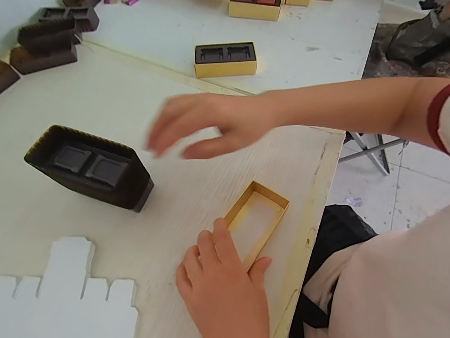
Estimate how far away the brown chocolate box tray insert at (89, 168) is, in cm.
29.4
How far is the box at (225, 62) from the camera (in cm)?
43.1
